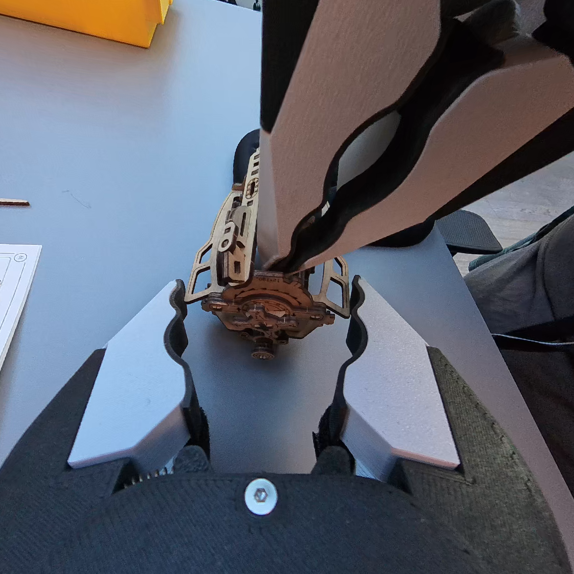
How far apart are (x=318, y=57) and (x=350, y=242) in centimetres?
5.3

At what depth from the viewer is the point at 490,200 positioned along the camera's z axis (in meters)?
1.87

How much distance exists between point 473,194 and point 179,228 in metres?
0.18

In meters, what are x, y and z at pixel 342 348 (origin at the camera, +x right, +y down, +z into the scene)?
(0.036, 0.042, 0.184)

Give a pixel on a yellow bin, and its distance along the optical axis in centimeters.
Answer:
(64, 4), 28.3 centimeters

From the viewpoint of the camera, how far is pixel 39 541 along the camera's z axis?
43mm

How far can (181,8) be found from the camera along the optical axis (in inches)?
16.00

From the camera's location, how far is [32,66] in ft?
0.84

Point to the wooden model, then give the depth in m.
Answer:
(261, 309), 0.112 m

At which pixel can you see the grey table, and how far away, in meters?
[99,133], 0.232 meters

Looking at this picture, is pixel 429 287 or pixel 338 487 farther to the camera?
pixel 429 287

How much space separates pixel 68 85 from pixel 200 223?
0.646 feet

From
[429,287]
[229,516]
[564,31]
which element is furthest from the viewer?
[429,287]

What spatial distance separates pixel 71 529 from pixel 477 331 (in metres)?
0.26

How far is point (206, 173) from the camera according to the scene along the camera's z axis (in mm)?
240

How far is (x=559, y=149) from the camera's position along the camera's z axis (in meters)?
0.08

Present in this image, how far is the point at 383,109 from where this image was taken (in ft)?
0.23

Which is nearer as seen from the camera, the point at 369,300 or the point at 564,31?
the point at 564,31

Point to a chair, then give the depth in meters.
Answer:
[469,233], 0.517 meters

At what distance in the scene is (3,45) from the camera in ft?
0.85

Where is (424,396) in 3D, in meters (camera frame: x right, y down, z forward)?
(0.036, 0.029, 0.073)
